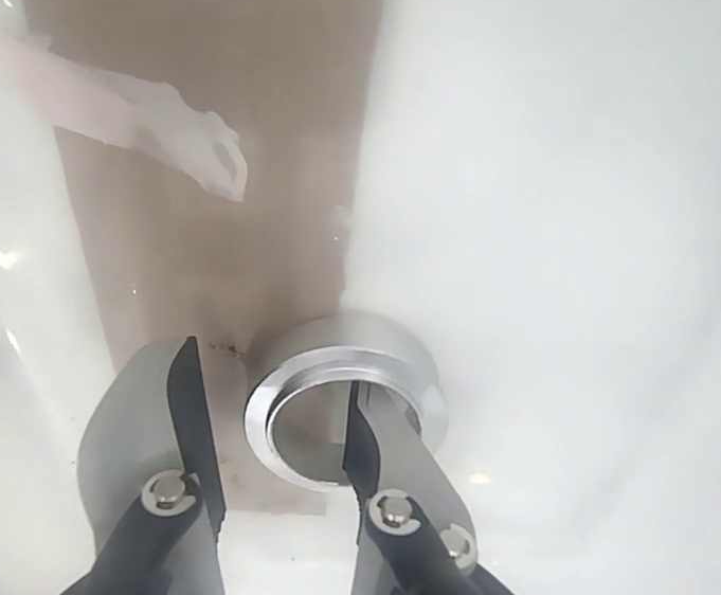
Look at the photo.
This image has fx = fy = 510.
If I'm looking through this camera, how far away is the pale translucent plastic clip at pixel [124, 113] (cm)?
Answer: 9.7 centimetres
If I'm looking through this camera, how far away is the brown cardboard liner at pixel [201, 44] (cm)?
Answer: 9.3 centimetres
If I'm looking through this camera, how far away is point [443, 172] (cm)?
Answer: 10.8 centimetres
If I'm looking through this camera, how far away is point [199, 260] (cm)?
Answer: 11.3 centimetres
If I'm looking through this camera, how far away is point [374, 269] (cm)?
Answer: 11.7 centimetres
If I'm looking through this camera, how far away is point [593, 177] (cm)?
Answer: 11.0 centimetres
From the camera's point of view, is point [712, 202] more than 20 centimetres away? True or false?
Answer: False
